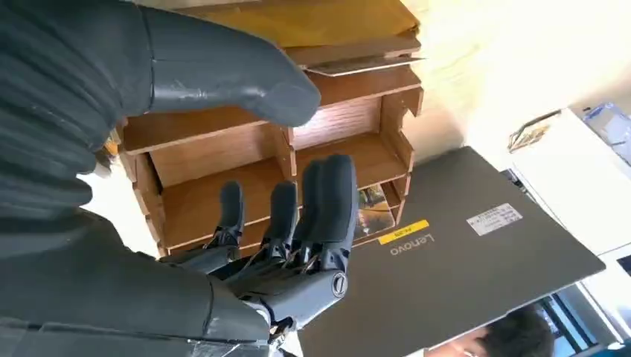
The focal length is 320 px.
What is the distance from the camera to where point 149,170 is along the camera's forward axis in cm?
23.8

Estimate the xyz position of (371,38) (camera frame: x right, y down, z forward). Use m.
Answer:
(0.042, -0.107, 0.241)

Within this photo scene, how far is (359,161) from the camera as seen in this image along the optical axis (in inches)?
11.74

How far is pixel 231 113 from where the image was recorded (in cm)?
21.2

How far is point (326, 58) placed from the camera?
8.84 inches

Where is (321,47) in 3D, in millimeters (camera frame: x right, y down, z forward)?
(4, -97, 234)

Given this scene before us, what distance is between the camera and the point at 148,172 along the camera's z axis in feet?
0.778

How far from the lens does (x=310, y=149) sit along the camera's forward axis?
0.306m

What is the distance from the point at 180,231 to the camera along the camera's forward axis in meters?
0.248

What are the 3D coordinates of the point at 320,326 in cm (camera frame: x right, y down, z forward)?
(0.5, 17.5, 38.5)

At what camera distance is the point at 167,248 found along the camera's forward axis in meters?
0.243

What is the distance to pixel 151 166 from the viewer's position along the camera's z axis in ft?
0.813

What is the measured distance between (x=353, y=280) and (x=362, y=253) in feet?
0.146
